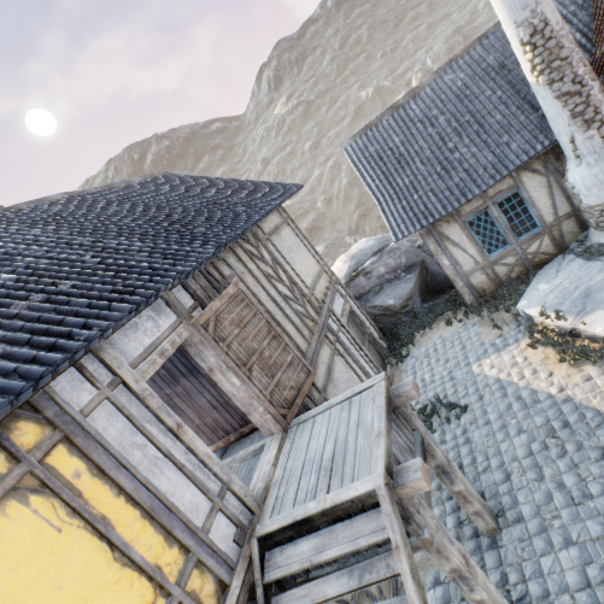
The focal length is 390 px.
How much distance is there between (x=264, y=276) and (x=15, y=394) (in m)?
5.55

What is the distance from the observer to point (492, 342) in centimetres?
937

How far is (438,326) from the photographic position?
1171 centimetres

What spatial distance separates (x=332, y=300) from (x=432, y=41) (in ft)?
235

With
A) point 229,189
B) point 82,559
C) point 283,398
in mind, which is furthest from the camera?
point 229,189

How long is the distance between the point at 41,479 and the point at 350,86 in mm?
83493

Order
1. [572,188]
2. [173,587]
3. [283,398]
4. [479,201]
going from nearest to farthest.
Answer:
1. [173,587]
2. [283,398]
3. [572,188]
4. [479,201]

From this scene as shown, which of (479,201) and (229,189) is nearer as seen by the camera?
(479,201)

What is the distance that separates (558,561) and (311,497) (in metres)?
3.52

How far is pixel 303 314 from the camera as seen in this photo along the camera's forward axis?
8.77 metres

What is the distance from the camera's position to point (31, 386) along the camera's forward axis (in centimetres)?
314

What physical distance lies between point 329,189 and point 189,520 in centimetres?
4822

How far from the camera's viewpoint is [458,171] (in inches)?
381

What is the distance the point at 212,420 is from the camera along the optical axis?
7312 mm

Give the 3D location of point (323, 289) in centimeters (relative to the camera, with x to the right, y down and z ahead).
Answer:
(63, -37, 1059)

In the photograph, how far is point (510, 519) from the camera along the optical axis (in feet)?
19.6

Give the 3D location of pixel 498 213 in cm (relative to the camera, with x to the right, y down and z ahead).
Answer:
(529, -238, 983)

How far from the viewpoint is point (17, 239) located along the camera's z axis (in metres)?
6.16

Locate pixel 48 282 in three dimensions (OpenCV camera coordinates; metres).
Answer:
(-2.94, -0.25, 4.74)

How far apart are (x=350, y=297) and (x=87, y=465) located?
9.02 meters

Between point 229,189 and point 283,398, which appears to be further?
point 229,189

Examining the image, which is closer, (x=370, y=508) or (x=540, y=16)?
(x=370, y=508)

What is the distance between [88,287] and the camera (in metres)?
4.64
